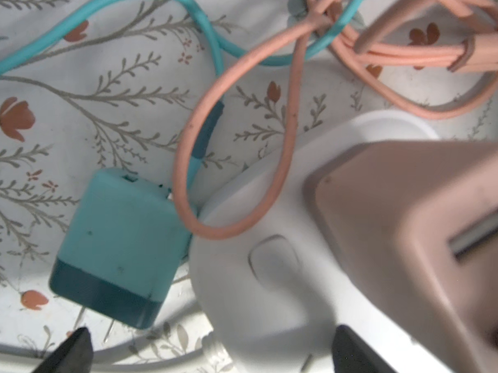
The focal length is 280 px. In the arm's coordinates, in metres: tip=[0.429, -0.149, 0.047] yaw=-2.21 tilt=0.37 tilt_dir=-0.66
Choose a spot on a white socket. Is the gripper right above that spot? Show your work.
White socket: pixel (242, 301)
Where the gripper would land: (208, 335)
Gap right in the image ≈ 0.012 m
Gap up in the image ≈ 0.013 m
Image right, in the arm's axes = (cos(yaw), sin(yaw)) = (cos(-2.21), sin(-2.21)) = (-0.597, -0.803)
Image up, in the arm's axes = (-sin(yaw), cos(yaw)) = (0.803, -0.597)
Move = gap right · image right + gap up · image up = 0.012 · (-0.597, -0.803) + 0.013 · (0.803, -0.597) = (0.003, -0.017) m
Goal = tip + move = (0.429, -0.149) + (0.003, -0.017) = (0.432, -0.166) m
Distance to move = √(0.003² + (-0.017)²) = 0.017 m
Lined up (within 0.02 m)? 0.017 < 0.02, so yes
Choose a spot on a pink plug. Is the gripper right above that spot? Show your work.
Pink plug: pixel (434, 258)
Where the gripper would land: (208, 335)
Gap right in the image ≈ 0.036 m
Gap up in the image ≈ 0.043 m
Image right, in the arm's axes = (cos(yaw), sin(yaw)) = (cos(-2.21), sin(-2.21)) = (-0.597, -0.803)
Image up, in the arm's axes = (-sin(yaw), cos(yaw)) = (0.803, -0.597)
Move = gap right · image right + gap up · image up = 0.036 · (-0.597, -0.803) + 0.043 · (0.803, -0.597) = (0.013, -0.055) m
Goal = tip + move = (0.429, -0.149) + (0.013, -0.055) = (0.442, -0.204) m
Distance to move = √(0.013² + (-0.055)²) = 0.057 m
Lined up (within 0.02 m)? 0.057 ≥ 0.02, so no
